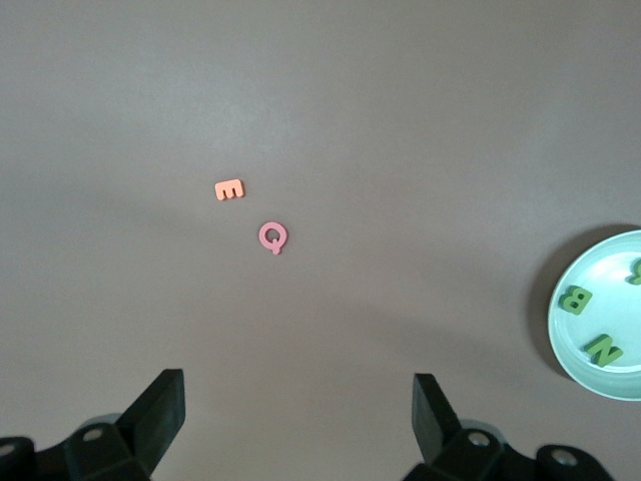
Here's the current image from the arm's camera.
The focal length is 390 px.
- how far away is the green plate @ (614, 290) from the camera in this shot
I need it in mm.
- Approx. 443 millimetres.
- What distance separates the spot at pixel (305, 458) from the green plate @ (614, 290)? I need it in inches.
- Approx. 17.0 inches.
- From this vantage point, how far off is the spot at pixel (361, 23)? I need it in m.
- Approx. 0.427 metres.
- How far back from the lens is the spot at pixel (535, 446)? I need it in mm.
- Approx. 486 millimetres.
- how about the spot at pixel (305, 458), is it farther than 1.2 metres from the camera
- No.
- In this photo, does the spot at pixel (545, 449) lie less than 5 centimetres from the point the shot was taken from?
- No.
